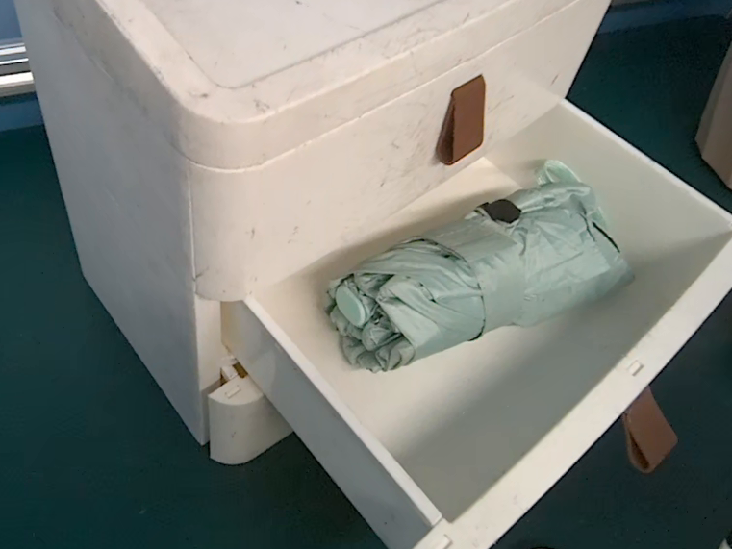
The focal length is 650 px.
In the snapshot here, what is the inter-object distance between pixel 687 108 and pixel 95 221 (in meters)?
0.56

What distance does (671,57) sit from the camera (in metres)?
0.71

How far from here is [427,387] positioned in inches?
14.60

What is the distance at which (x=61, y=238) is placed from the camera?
0.46m

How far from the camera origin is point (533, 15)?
0.30 metres

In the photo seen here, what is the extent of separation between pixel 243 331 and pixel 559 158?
229 millimetres

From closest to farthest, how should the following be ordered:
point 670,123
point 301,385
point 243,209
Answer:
point 243,209
point 301,385
point 670,123

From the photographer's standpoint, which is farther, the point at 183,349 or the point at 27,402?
the point at 27,402

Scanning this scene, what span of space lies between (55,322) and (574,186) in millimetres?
344

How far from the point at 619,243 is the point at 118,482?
0.33m

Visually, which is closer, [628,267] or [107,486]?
[107,486]

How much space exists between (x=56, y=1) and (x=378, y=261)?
188 mm

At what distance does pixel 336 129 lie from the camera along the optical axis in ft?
0.80

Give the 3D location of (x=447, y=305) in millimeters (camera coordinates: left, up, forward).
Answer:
(-36, -14, 326)

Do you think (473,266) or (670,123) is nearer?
(473,266)

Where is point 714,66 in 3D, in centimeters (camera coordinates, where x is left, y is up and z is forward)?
(-34.3, 19.9, 71.3)

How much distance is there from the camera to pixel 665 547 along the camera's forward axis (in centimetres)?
42.2

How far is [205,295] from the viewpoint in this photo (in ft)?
0.94

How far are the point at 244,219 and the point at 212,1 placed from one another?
0.301 feet

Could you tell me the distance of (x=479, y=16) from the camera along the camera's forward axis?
0.27 metres

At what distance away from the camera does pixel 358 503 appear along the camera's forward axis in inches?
11.81

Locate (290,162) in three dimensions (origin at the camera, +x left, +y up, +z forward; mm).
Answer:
(30, 39, 237)

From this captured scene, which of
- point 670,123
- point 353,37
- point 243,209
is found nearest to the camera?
point 243,209
